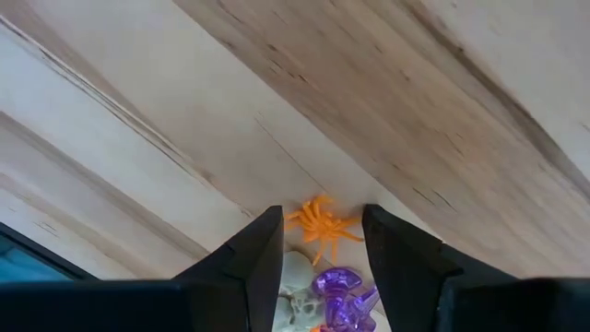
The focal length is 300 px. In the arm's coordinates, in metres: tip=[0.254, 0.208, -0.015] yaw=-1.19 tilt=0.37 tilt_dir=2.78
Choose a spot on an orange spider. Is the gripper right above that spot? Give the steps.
Orange spider: pixel (323, 226)
Going straight down, the gripper lands at: (328, 217)
Gap right in the image ≈ -0.001 m
Gap up in the image ≈ 0.000 m
Image right, in the arm's axes = (cos(yaw), sin(yaw)) = (cos(-1.19), sin(-1.19)) = (0.372, -0.928)
Image up, in the arm's axes = (-sin(yaw), cos(yaw)) = (0.928, 0.372)
Move = gap right × image right + gap up × image up = -0.001 × (0.372, -0.928) + 0.000 × (0.928, 0.372) = (0.000, 0.001) m
New position = tip + move = (0.254, 0.208) + (0.000, 0.001) = (0.254, 0.209) m
Length of the move = √(0.000² + 0.001²) = 0.001 m
Lined up (within 0.02 m)? 0.001 < 0.02, so yes
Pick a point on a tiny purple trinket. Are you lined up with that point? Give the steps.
Tiny purple trinket: pixel (348, 308)
Going straight down, the gripper lands at: (328, 217)
Gap right in the image ≈ 0.013 m
Gap up in the image ≈ -0.042 m
Image right, in the arm's axes = (cos(yaw), sin(yaw)) = (cos(-1.19), sin(-1.19)) = (0.372, -0.928)
Image up, in the arm's axes = (-sin(yaw), cos(yaw)) = (0.928, 0.372)
Move = gap right × image right + gap up × image up = 0.013 × (0.372, -0.928) + (-0.042) × (0.928, 0.372) = (-0.034, -0.028) m
New position = tip + move = (0.254, 0.208) + (-0.034, -0.028) = (0.220, 0.180) m
Length of the move = √((-0.034)² + (-0.028)²) = 0.044 m
Lined up (within 0.02 m)? 0.044 ≥ 0.02, so no
